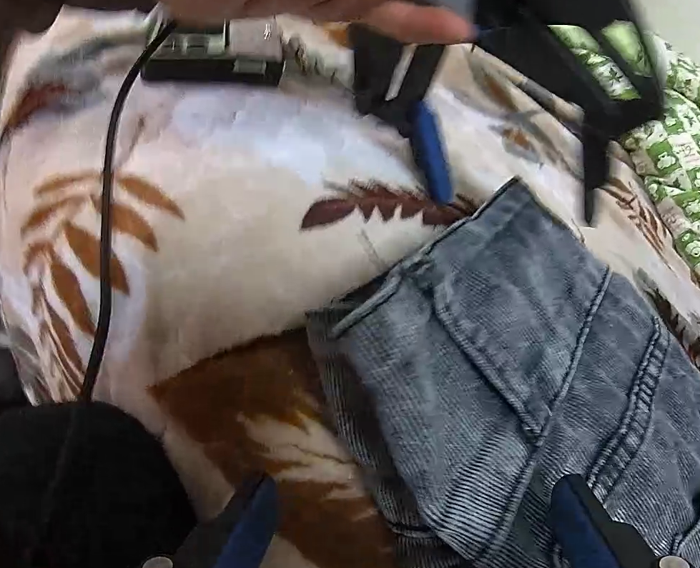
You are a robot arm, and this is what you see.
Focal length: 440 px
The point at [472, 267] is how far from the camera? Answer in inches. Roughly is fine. 6in
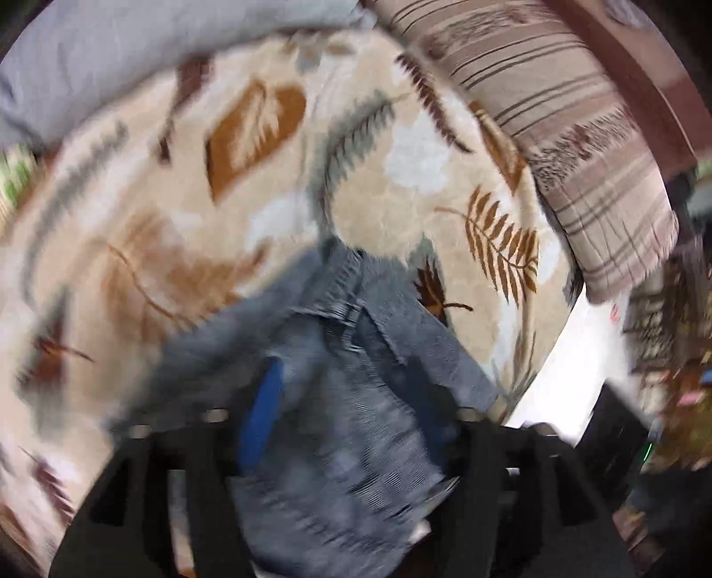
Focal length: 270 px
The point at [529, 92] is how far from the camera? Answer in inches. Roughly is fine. 10in
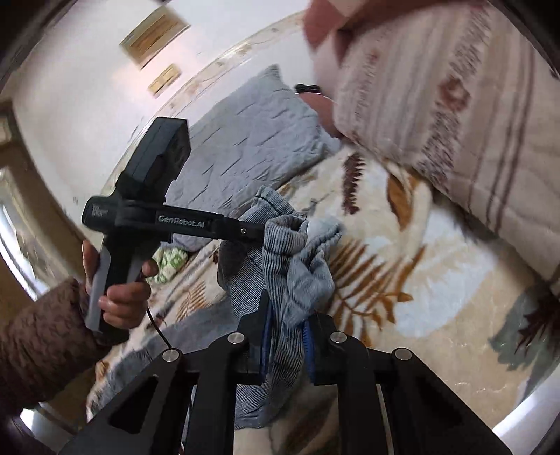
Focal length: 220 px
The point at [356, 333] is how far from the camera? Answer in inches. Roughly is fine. 7in
